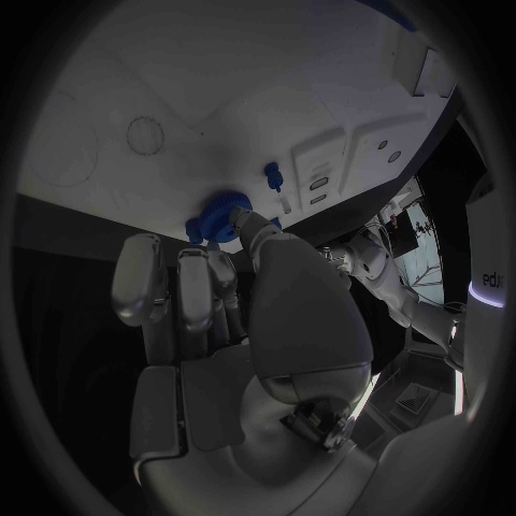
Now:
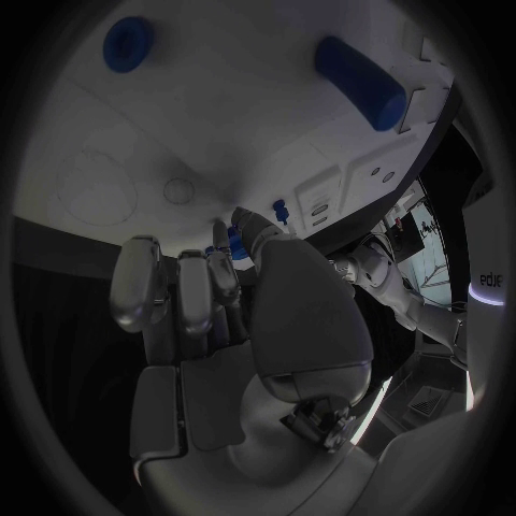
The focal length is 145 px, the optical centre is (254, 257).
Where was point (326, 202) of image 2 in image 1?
[326, 174]
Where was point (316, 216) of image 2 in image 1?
[314, 191]
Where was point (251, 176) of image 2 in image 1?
[236, 122]
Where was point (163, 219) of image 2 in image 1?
[130, 177]
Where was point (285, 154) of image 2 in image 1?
[280, 96]
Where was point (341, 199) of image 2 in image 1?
[343, 175]
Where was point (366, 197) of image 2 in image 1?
[369, 178]
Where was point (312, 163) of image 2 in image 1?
[313, 117]
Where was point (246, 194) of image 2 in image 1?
[231, 147]
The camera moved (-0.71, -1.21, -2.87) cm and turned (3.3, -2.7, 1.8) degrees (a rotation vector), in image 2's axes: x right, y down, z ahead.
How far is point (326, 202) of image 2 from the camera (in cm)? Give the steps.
Match in image 1: (326, 174)
Lens distortion: too large to triangulate
Depth by eye ≈ 17.1 cm
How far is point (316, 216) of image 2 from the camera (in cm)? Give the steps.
Match in image 1: (314, 191)
Lens distortion: too large to triangulate
Depth by eye ≈ 20.0 cm
